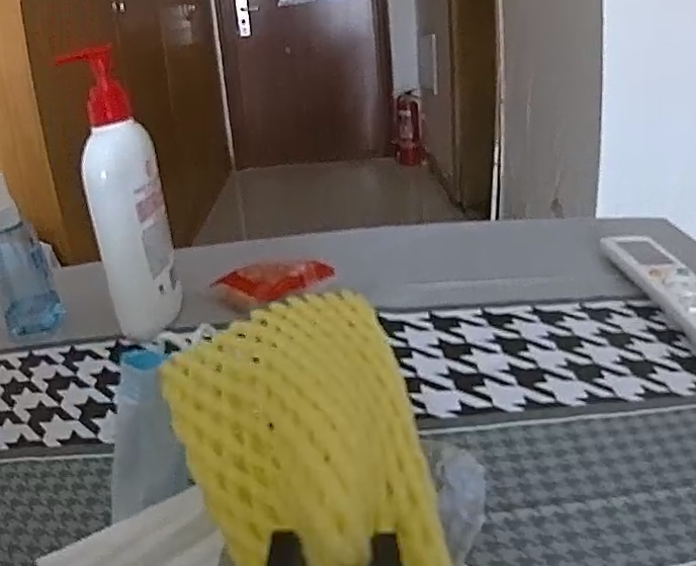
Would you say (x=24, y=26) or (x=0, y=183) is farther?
(x=24, y=26)

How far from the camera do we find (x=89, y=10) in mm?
1610

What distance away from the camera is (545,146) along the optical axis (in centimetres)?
163.6

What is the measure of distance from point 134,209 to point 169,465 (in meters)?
0.20

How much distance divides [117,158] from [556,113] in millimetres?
1392

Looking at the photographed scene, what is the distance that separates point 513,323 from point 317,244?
0.673ft

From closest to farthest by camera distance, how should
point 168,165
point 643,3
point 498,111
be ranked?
point 643,3, point 498,111, point 168,165

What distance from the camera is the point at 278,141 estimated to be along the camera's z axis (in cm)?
382.4

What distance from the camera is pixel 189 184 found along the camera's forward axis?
274.3 cm

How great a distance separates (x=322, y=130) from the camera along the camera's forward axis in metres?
3.81

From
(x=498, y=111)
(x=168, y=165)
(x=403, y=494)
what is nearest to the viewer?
(x=403, y=494)

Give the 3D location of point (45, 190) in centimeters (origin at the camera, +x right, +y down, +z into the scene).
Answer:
(-72.8, -24.8, 137.7)

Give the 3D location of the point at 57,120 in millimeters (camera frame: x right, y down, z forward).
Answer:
(-716, -431, 1403)

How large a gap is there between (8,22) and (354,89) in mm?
2705

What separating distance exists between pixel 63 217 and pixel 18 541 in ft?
4.36

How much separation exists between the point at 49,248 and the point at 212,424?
4.753 feet

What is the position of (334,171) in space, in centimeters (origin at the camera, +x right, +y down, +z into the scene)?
(-7.9, -66.7, 367.3)

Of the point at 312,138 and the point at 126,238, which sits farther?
the point at 312,138

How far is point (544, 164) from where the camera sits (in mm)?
1657

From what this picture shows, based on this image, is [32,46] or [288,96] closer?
[32,46]

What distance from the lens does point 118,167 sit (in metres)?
0.36

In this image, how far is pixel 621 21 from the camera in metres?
1.16

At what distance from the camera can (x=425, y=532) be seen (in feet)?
0.39
